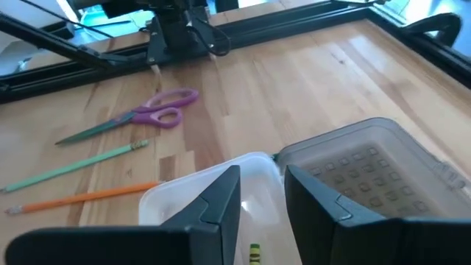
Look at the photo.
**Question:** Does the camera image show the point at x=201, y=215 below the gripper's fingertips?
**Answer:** Yes.

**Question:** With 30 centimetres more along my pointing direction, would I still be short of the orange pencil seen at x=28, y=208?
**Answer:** no

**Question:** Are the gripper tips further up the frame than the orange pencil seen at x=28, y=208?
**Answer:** Yes.

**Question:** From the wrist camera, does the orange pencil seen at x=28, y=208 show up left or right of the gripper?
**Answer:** Left.

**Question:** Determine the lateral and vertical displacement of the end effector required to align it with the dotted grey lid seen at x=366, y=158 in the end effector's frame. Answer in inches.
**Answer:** The alignment correction needed for the dotted grey lid seen at x=366, y=158 in the end effector's frame is 5.0 inches right and 2.4 inches down.

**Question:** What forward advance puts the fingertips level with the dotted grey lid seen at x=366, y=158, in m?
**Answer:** Still 0.135 metres.

